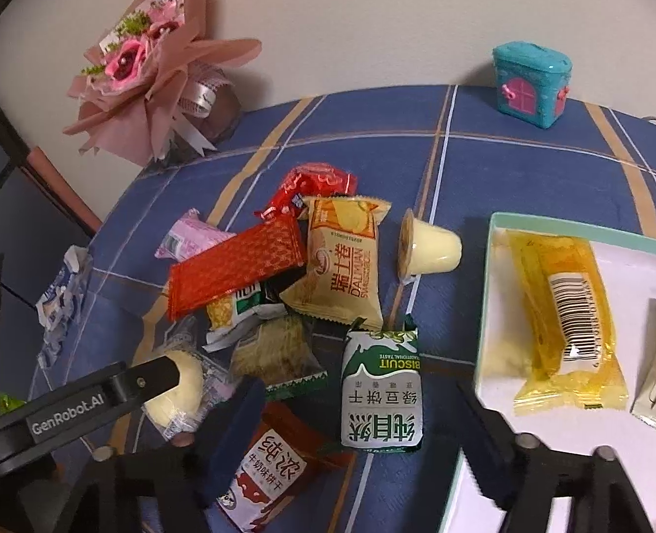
Prompt: how far apart the teal toy house seen at [530, 83] and the yellow packet seen at [567, 326]
Answer in metres.
Response: The direct distance between the teal toy house seen at [530, 83] and the yellow packet seen at [567, 326] works out to 0.267 m.

Prompt: What is the true 3D distance from the green-and-white biscuit pack seen at [383, 390] to the spot seen at [268, 473]? Answer in metres.
Response: Going straight from the green-and-white biscuit pack seen at [383, 390] to the spot seen at [268, 473] covers 0.079 m.

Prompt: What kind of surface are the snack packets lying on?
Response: They are on a table covered with a dark blue cloth that has white and tan stripes.

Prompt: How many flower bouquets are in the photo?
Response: One bouquet

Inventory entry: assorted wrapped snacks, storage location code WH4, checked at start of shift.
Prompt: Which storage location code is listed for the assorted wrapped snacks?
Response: The storage location code listed is WH4.

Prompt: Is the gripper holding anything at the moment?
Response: No, the gripper's jaws are open and not holding anything.

